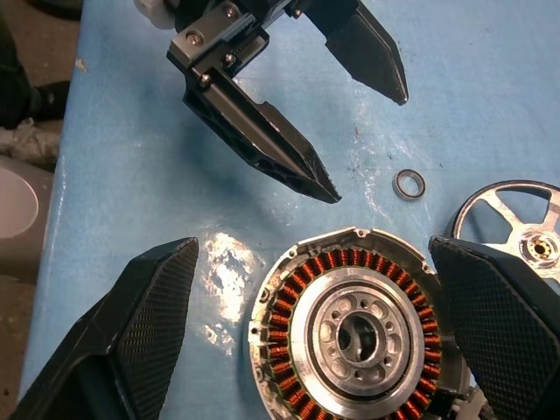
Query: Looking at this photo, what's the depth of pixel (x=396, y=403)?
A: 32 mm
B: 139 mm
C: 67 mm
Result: B
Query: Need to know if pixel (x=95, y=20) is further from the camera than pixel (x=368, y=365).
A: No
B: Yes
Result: B
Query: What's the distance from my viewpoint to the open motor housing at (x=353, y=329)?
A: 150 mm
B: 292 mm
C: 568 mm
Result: A
